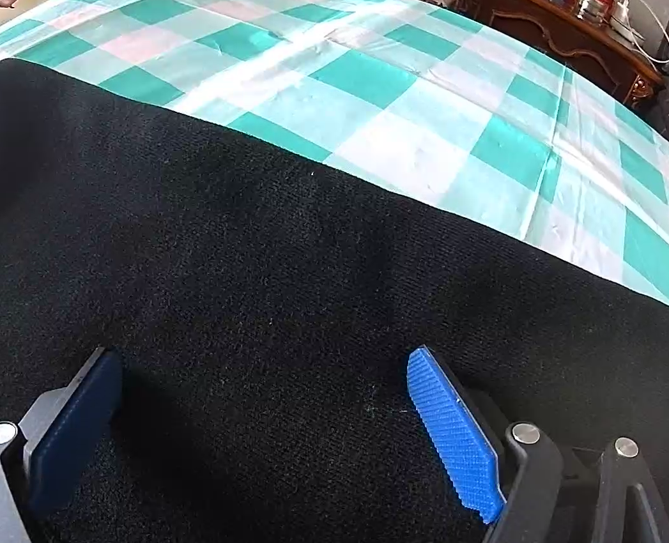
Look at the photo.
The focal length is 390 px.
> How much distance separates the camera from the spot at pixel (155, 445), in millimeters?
~94 millimeters
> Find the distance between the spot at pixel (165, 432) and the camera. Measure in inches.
~3.8 inches
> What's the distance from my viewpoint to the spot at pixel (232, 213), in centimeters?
~14.4 centimeters
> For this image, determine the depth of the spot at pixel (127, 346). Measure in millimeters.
~111 millimeters
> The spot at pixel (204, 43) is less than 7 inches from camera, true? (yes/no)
No
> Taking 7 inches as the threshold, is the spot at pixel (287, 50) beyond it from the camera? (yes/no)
Yes
